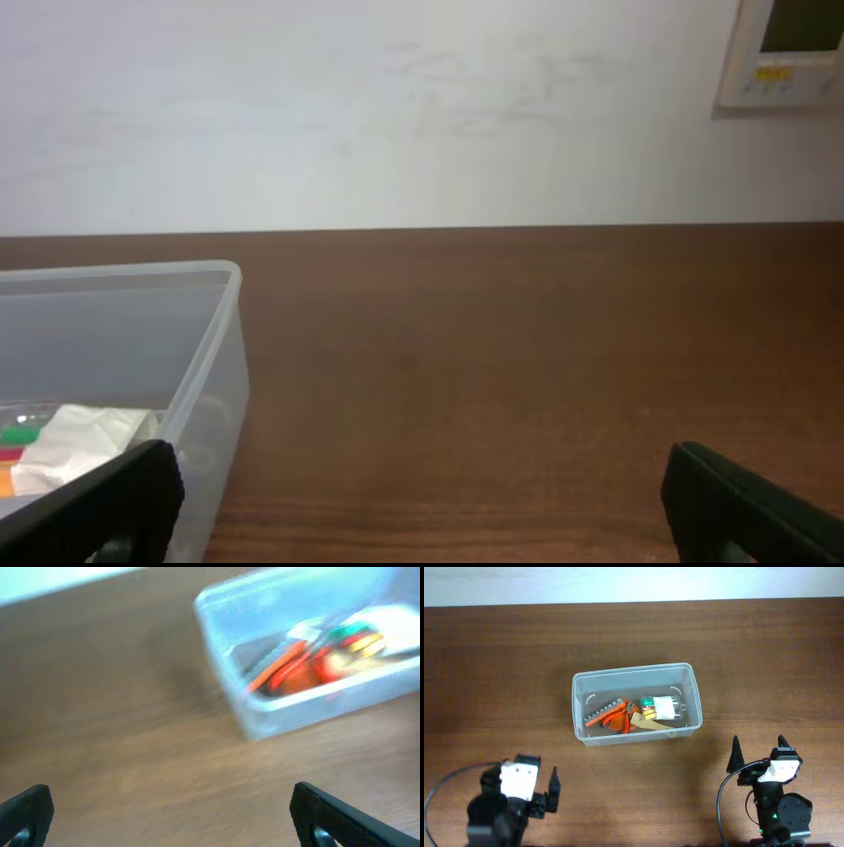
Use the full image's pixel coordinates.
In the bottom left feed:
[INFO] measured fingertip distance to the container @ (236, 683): 7.3 in
